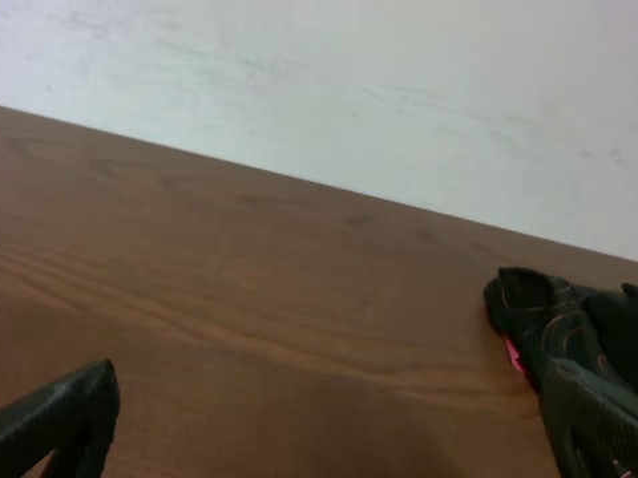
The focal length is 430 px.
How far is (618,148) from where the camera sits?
544 mm

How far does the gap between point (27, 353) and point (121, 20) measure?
0.454 metres

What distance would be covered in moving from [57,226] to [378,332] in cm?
31.9

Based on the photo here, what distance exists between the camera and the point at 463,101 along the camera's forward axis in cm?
54.4

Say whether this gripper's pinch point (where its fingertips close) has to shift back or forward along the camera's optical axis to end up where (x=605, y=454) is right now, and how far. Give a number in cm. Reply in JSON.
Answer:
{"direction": "back", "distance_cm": 1.7}

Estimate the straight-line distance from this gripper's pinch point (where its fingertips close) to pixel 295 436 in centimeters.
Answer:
20.4

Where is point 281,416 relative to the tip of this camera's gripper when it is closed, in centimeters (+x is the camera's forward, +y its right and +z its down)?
(19.2, -2.7, 8.3)

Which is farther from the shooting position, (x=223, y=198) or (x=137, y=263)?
(x=223, y=198)

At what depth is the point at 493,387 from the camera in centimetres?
34.6

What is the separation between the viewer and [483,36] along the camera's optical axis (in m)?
0.508

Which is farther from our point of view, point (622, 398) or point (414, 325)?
point (414, 325)

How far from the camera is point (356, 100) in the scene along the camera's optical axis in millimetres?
562

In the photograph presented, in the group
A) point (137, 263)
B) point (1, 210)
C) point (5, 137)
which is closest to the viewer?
point (137, 263)

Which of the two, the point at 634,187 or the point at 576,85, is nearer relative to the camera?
the point at 576,85

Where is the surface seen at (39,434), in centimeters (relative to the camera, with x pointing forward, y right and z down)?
(7.2, -4.6, 3.3)

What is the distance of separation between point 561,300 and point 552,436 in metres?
0.334

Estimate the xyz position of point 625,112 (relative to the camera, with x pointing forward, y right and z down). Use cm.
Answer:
(52.4, 38.1, -15.8)

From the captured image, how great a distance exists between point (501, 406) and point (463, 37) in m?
0.415

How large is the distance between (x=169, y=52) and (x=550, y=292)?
1.758 feet

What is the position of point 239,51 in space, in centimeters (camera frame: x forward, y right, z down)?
(55.5, -10.2, -24.2)

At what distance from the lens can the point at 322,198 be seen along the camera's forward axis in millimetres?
584

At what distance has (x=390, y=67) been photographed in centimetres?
53.7

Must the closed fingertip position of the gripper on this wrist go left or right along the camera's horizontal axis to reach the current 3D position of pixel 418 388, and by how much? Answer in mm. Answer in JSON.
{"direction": "right", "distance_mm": 75}

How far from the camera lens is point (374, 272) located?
45.4 centimetres

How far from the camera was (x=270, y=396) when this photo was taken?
0.299 metres

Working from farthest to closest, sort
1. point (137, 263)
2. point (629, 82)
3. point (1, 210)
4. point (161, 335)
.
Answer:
point (629, 82) → point (1, 210) → point (137, 263) → point (161, 335)

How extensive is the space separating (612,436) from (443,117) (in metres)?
0.534
